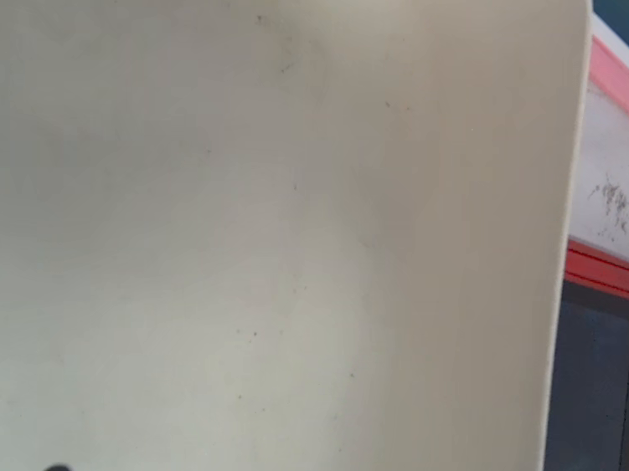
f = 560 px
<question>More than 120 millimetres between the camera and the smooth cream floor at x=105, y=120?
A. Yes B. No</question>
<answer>A. Yes</answer>
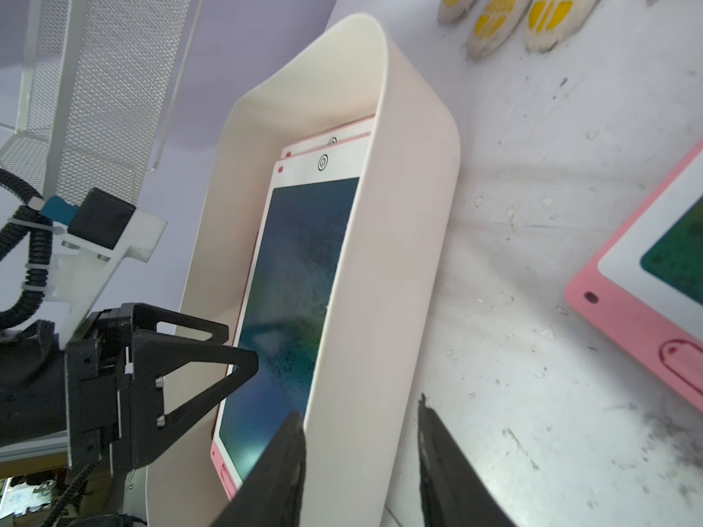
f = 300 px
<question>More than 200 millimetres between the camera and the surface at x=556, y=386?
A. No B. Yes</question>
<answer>A. No</answer>
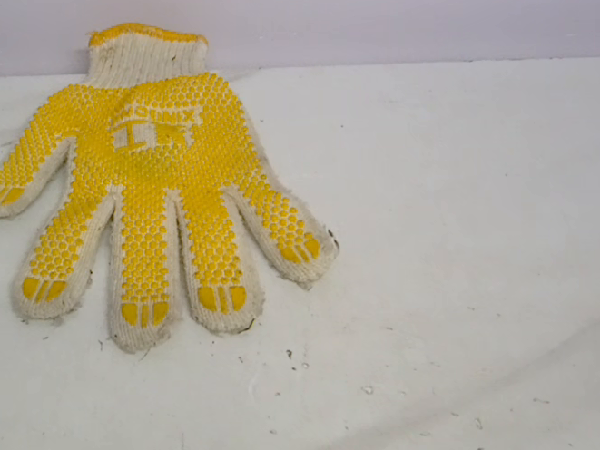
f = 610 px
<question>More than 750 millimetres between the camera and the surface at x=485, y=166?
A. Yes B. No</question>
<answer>B. No</answer>
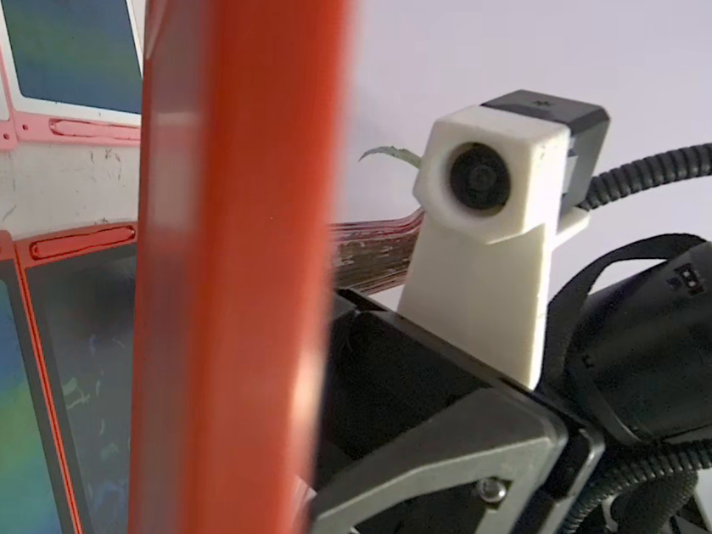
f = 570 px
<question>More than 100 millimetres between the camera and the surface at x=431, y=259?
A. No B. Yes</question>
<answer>B. Yes</answer>
